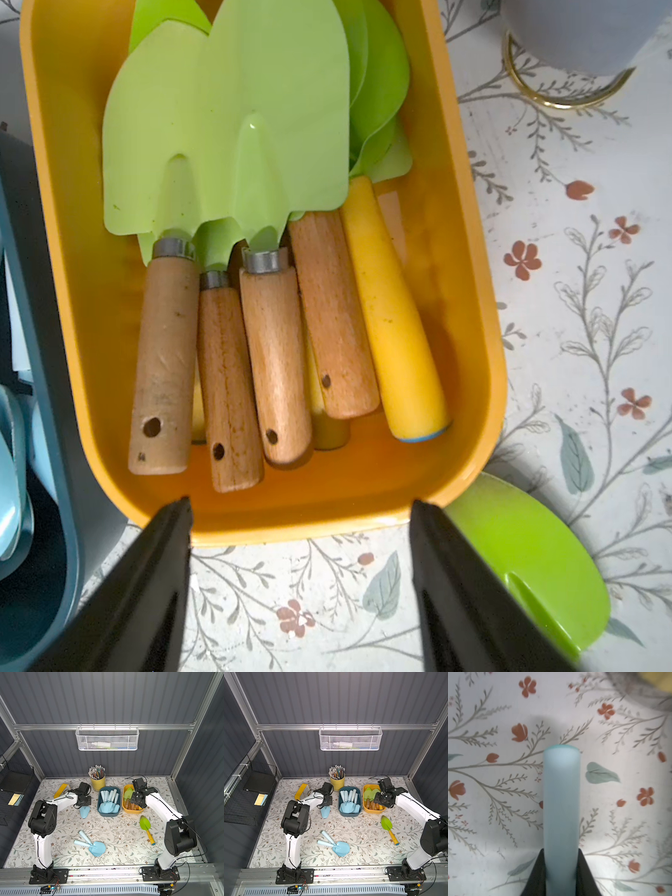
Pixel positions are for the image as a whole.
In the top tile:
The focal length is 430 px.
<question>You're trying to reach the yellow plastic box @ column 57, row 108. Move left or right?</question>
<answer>Left.</answer>
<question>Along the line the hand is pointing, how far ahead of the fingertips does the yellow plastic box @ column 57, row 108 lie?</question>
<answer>About 5.2in.</answer>
